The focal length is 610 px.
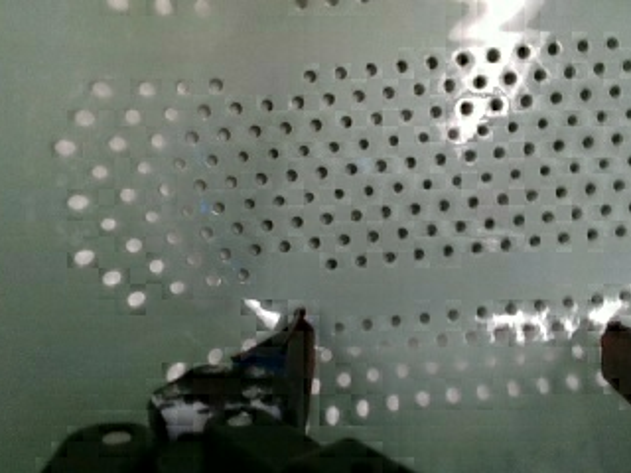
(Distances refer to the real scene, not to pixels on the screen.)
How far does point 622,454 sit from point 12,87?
206mm

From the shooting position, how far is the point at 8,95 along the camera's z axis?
17.6 centimetres

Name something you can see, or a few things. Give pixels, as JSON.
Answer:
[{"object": "strainer", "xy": [403, 198]}]

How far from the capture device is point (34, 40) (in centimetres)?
17.4

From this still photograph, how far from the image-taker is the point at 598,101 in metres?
0.172

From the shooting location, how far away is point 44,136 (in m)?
0.176

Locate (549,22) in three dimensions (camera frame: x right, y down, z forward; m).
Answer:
(0.067, -0.061, 0.172)

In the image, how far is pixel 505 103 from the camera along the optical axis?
0.173 m

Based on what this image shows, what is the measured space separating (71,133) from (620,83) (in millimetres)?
157

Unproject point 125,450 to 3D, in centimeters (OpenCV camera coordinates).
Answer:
(-2.9, 3.3, 9.4)

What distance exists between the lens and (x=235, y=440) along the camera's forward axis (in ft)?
0.320

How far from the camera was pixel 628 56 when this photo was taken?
171 millimetres

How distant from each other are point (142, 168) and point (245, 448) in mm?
104

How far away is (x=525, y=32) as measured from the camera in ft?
0.564

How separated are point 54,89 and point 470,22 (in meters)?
0.120
